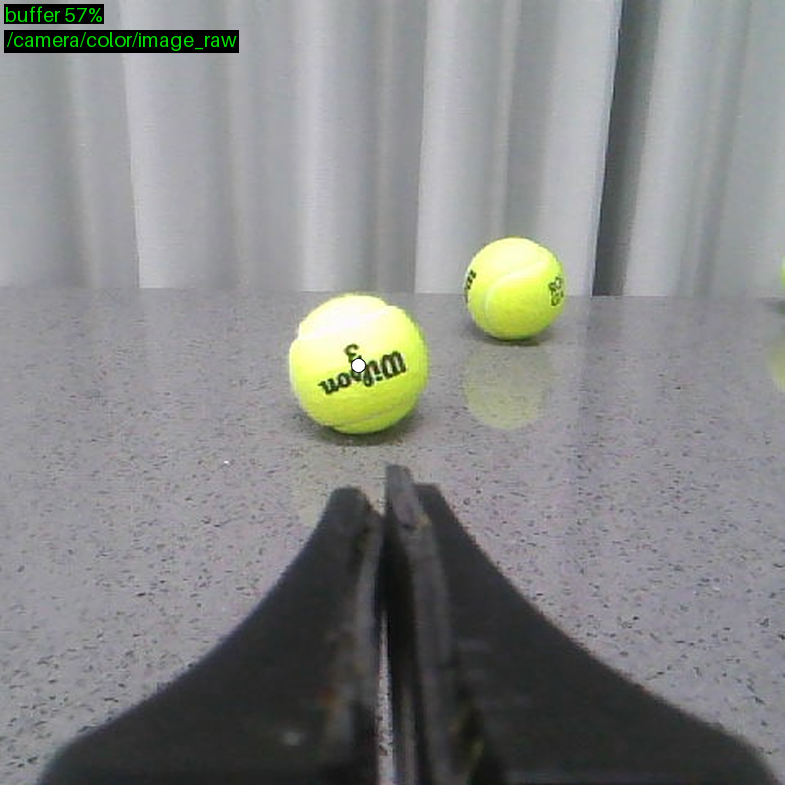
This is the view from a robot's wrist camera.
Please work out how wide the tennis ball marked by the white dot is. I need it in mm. about 66 mm
